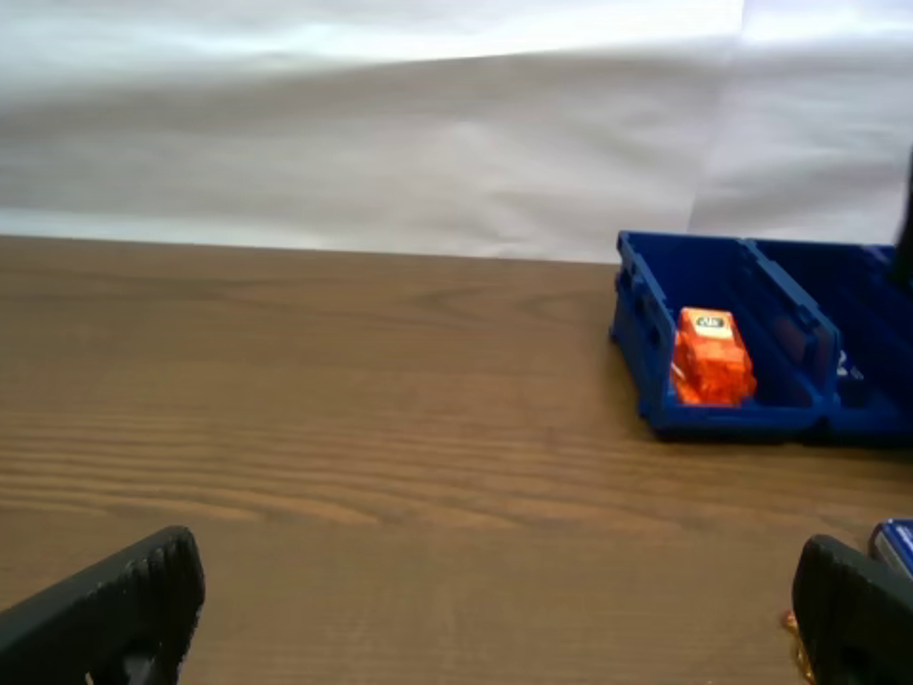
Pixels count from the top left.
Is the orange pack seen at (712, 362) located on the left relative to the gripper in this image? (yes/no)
no
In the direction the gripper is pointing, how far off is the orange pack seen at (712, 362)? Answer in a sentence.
The gripper's remaining advance to be level with the orange pack seen at (712, 362) is 28.6 cm.
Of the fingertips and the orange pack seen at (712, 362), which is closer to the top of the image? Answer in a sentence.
The orange pack seen at (712, 362) is nearer the top of the image than the fingertips.
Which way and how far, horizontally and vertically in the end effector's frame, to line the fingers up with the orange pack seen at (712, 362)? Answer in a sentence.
The alignment correction needed for the orange pack seen at (712, 362) in the tool frame is 12.7 cm to the right and 11.3 cm down.
